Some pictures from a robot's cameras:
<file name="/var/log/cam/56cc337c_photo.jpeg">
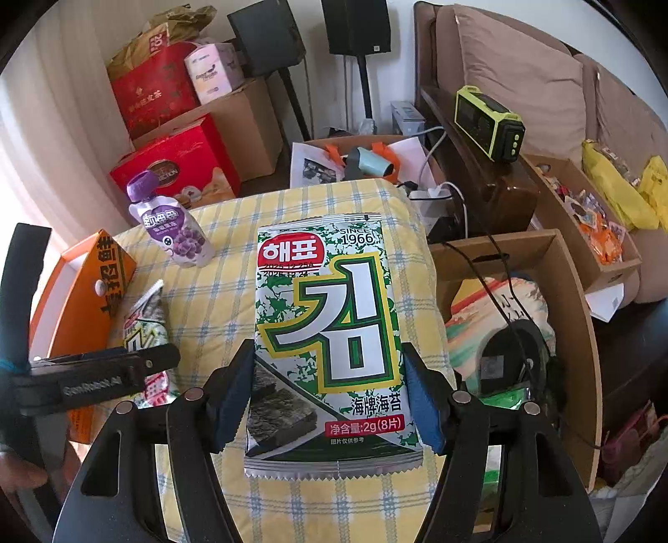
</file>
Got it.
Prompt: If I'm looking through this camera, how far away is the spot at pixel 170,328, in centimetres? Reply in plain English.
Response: The depth of the spot at pixel 170,328 is 21.2 cm.

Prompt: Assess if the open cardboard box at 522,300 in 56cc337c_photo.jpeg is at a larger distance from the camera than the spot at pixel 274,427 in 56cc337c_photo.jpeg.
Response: Yes.

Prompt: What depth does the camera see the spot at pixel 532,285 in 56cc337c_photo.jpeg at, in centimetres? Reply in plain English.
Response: Measured from the camera, the spot at pixel 532,285 in 56cc337c_photo.jpeg is 30.6 cm away.

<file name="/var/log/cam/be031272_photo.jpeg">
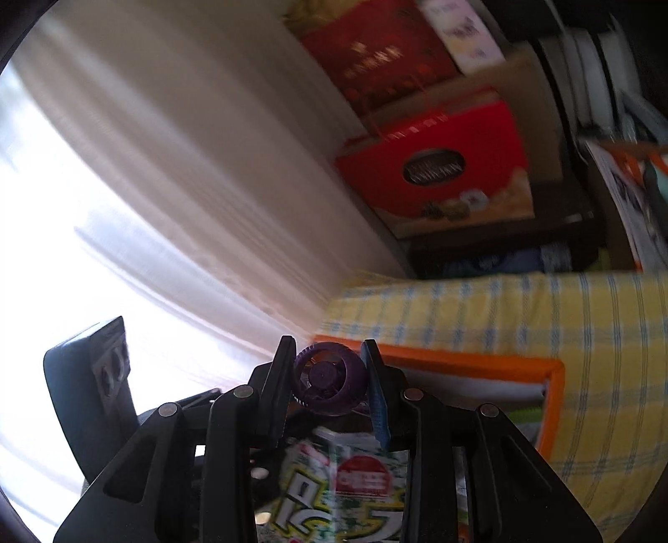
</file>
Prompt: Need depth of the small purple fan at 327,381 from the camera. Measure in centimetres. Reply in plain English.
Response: The z-distance from the camera to the small purple fan at 327,381 is 9.0 cm.

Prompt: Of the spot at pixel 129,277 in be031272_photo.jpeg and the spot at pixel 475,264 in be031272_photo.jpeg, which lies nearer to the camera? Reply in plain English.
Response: Comparing the spot at pixel 129,277 in be031272_photo.jpeg and the spot at pixel 475,264 in be031272_photo.jpeg, the smaller distance from the camera belongs to the spot at pixel 129,277 in be031272_photo.jpeg.

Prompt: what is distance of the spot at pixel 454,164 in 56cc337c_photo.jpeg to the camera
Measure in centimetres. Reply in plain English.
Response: The spot at pixel 454,164 in 56cc337c_photo.jpeg is at a depth of 44.4 cm.

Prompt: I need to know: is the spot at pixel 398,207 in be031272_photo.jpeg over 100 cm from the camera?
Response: No.

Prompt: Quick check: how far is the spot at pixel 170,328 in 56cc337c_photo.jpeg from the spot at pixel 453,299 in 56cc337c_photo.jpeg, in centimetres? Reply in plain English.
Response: The estimated distance from the spot at pixel 453,299 in 56cc337c_photo.jpeg to the spot at pixel 170,328 in 56cc337c_photo.jpeg is 39.2 cm.

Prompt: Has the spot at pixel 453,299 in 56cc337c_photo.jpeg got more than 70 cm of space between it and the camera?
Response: No.

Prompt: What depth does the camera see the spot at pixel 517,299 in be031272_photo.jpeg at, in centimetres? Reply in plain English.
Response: The distance between the camera and the spot at pixel 517,299 in be031272_photo.jpeg comes out to 16.5 cm.

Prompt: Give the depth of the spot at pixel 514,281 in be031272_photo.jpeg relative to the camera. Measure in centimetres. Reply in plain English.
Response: The spot at pixel 514,281 in be031272_photo.jpeg has a depth from the camera of 17.3 cm.

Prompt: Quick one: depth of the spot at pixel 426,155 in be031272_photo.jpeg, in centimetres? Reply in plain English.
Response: The spot at pixel 426,155 in be031272_photo.jpeg sits 36.0 cm from the camera.

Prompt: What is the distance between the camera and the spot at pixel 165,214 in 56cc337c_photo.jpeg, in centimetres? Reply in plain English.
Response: The distance between the camera and the spot at pixel 165,214 in 56cc337c_photo.jpeg comes out to 19.7 cm.

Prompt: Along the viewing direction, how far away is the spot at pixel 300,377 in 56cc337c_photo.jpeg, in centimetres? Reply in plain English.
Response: The distance between the lens and the spot at pixel 300,377 in 56cc337c_photo.jpeg is 10.1 cm.

